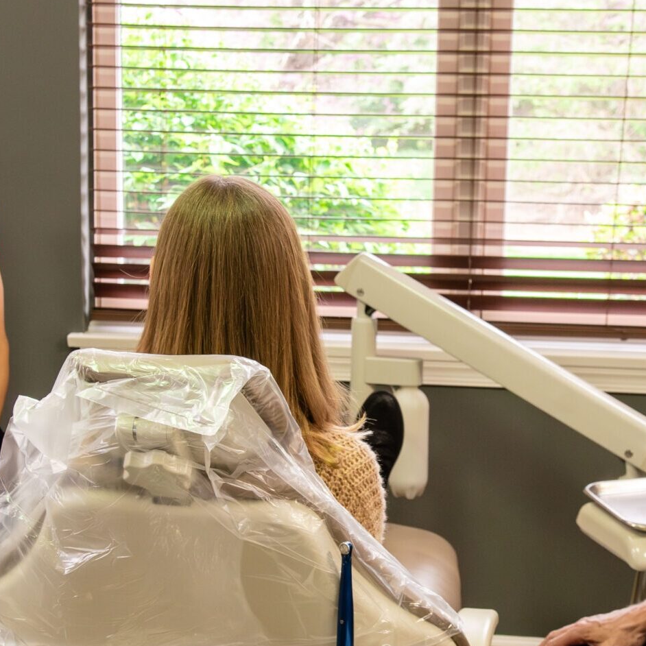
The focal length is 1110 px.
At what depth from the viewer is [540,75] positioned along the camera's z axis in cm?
252

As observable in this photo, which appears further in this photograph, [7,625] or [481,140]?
[481,140]

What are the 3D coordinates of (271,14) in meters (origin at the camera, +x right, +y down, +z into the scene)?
(-0.12, -0.70, 2.55)

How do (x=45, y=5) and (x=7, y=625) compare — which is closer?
(x=7, y=625)

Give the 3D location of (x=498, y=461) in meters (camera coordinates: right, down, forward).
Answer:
(0.40, 0.32, 2.54)

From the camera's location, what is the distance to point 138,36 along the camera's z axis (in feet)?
8.41

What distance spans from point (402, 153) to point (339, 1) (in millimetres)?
368

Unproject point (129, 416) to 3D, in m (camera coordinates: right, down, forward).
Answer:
(-0.18, 0.09, 1.03)

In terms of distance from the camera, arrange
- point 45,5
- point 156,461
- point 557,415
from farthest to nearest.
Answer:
point 45,5, point 557,415, point 156,461

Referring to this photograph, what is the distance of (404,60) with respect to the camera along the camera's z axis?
254 cm

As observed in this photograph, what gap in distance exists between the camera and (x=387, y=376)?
81.8 inches

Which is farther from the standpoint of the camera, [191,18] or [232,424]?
[191,18]

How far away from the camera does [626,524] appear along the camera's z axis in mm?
1819

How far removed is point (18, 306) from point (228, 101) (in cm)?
68

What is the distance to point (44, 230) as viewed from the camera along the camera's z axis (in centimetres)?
255

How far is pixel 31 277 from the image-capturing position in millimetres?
2579

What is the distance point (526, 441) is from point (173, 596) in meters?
1.59

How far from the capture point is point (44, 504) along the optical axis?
1.08 metres

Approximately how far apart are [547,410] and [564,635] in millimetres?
381

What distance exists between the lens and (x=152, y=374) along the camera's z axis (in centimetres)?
107

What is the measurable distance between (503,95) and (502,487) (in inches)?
35.2

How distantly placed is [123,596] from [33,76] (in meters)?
1.72

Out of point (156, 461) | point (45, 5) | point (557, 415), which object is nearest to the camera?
point (156, 461)
